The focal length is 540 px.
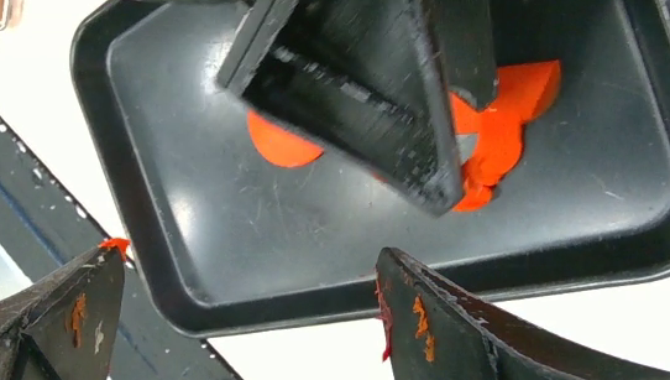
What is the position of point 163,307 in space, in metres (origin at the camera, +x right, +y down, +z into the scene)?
(-0.128, 0.088, 0.386)

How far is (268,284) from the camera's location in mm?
362

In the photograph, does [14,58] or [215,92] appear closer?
[215,92]

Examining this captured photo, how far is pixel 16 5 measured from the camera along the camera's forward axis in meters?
0.42

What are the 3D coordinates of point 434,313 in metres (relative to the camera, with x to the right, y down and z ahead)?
(0.019, 0.024, 0.107)

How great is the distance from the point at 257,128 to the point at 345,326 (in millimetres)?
136

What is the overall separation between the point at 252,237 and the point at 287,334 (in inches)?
2.79

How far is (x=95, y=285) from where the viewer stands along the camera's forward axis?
0.401 ft

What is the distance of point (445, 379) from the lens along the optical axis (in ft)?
0.33

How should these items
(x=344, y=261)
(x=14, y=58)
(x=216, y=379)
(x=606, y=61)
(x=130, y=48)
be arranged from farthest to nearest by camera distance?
(x=14, y=58)
(x=216, y=379)
(x=130, y=48)
(x=344, y=261)
(x=606, y=61)

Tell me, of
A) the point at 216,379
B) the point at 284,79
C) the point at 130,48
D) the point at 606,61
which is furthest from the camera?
the point at 216,379

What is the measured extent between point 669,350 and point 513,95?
136 millimetres

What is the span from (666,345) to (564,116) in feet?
0.38

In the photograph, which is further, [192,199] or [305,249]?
[192,199]

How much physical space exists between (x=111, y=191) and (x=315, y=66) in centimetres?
27.6

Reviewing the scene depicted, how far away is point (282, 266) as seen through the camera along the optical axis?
354 mm

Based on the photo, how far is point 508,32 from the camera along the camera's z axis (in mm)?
264

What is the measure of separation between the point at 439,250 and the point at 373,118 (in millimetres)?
151

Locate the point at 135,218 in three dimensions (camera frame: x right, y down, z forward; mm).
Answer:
(-150, 21, 386)

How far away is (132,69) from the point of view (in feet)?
1.24

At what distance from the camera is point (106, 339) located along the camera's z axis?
0.13 metres

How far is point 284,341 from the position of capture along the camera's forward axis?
14.42 inches

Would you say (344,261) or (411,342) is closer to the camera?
(411,342)
